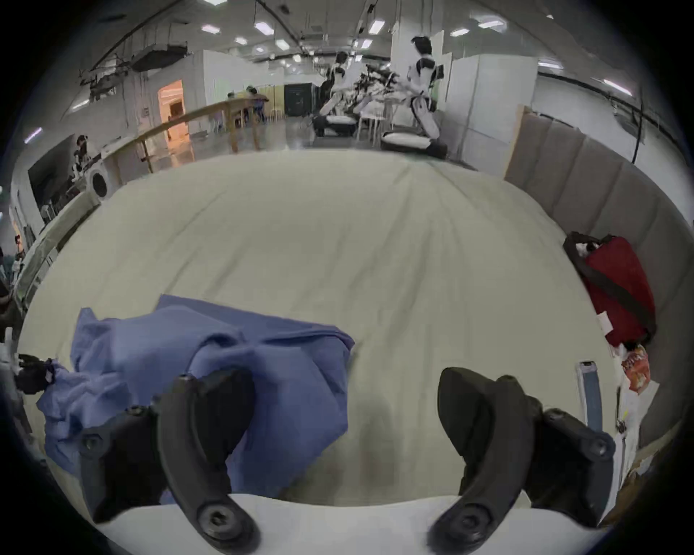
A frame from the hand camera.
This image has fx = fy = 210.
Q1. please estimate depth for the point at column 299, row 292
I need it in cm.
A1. Close to 20.6 centimeters.

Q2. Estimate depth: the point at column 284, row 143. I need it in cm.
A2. 267.9 centimeters from the camera.

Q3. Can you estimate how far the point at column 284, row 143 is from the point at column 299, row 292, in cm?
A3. That's roughly 339.3 centimeters.

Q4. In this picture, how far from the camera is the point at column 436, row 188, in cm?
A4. It's roughly 44.0 centimeters from the lens.

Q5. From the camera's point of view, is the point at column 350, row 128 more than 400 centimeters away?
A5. No

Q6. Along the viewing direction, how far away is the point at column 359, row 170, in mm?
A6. It's 481 millimeters away.

